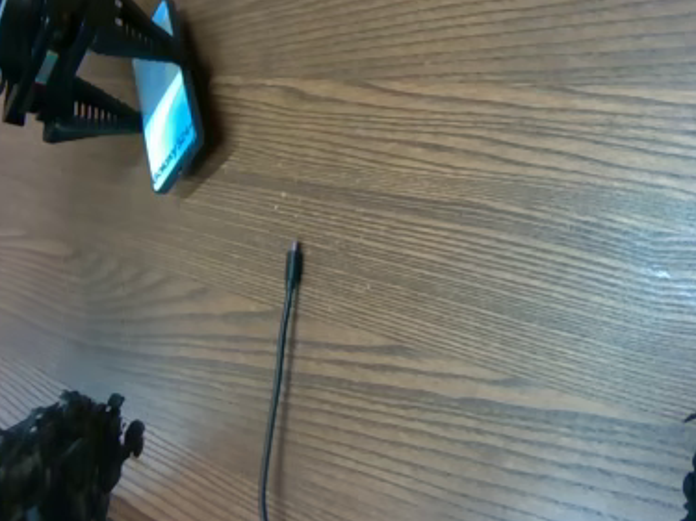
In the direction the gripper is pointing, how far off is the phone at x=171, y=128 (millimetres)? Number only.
363
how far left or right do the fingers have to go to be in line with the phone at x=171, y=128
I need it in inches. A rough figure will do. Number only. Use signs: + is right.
-7
